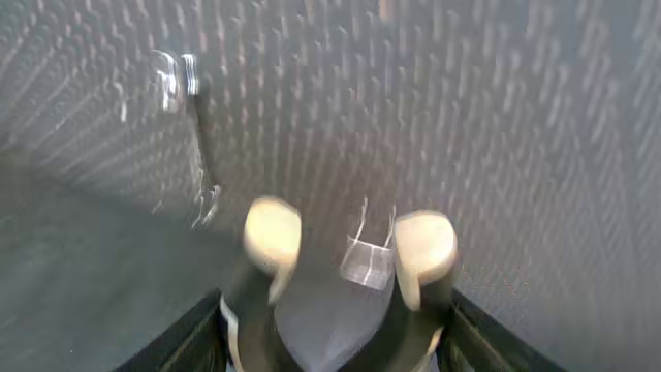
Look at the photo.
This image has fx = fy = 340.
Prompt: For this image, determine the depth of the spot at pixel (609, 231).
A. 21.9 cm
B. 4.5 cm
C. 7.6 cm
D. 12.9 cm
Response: A. 21.9 cm

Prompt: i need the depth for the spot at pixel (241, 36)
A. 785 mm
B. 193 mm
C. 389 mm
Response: B. 193 mm

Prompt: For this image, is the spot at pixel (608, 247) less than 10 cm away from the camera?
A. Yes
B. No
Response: B. No

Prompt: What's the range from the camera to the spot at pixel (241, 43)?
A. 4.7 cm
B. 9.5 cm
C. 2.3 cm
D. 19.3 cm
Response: D. 19.3 cm

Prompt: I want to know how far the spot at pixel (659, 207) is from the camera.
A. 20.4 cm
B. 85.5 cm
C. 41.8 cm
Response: A. 20.4 cm

